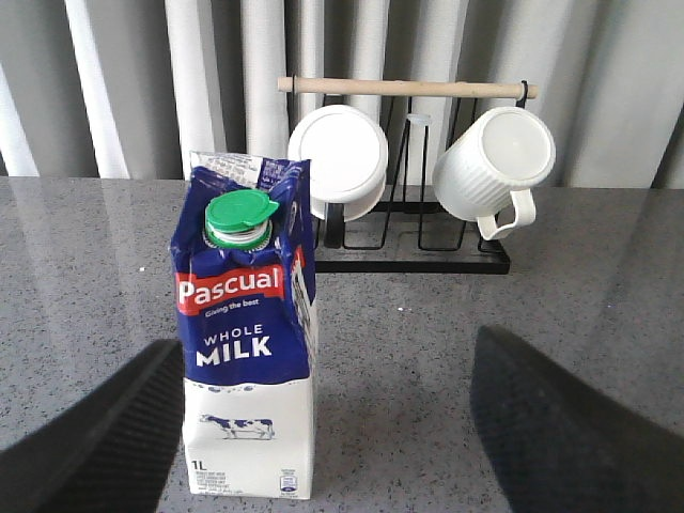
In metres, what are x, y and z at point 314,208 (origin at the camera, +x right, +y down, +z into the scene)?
(-0.026, -0.023, 0.488)

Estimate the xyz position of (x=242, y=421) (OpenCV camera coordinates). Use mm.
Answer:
(-53, 99, 278)

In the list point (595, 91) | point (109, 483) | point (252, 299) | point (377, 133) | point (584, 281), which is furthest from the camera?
point (595, 91)

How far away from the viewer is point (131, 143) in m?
0.655

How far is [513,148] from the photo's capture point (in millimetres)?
446

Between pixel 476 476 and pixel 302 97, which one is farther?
pixel 302 97

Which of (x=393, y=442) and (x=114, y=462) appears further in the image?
(x=393, y=442)

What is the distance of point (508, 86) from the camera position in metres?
0.498

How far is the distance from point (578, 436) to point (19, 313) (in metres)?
0.493

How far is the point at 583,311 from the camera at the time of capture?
49.6cm

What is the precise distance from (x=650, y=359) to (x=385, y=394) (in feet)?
0.762

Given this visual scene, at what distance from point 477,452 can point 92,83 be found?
558mm

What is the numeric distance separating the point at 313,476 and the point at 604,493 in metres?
0.303

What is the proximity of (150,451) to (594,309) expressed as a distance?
1.620 feet

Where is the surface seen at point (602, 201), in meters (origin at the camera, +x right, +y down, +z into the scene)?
(0.341, -0.042, 0.693)

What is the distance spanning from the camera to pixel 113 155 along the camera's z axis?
2.163ft

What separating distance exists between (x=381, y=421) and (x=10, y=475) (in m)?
0.338

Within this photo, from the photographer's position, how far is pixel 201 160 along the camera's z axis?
10.46 inches

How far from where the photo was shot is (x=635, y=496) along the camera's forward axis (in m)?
0.062

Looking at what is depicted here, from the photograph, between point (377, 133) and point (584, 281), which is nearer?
point (377, 133)

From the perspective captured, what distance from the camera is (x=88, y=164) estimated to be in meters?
0.702

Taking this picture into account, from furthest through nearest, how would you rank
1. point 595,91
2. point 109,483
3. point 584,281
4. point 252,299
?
1. point 595,91
2. point 584,281
3. point 252,299
4. point 109,483

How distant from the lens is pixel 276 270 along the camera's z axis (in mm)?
244
